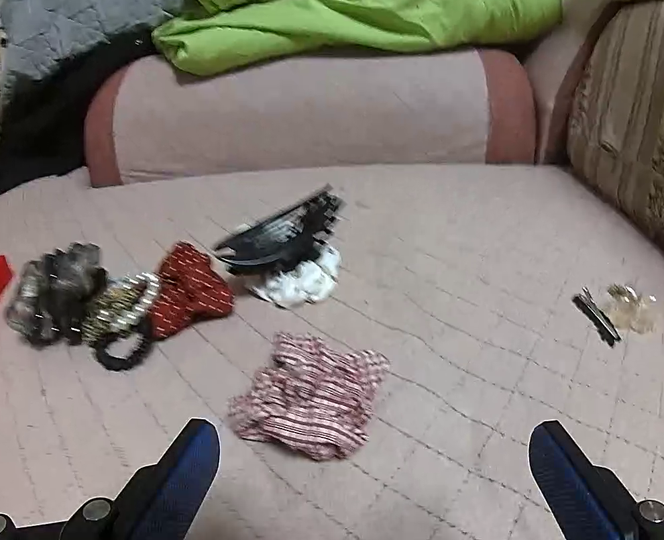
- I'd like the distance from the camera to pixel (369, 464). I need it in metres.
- The depth is 0.205 m.
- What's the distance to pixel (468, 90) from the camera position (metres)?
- I'd estimate 0.596 m.
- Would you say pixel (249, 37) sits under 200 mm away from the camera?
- No
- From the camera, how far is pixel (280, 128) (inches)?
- 24.3 in.
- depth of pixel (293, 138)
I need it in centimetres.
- That's 62.3 cm.
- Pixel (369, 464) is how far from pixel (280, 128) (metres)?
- Roughly 0.536 m.
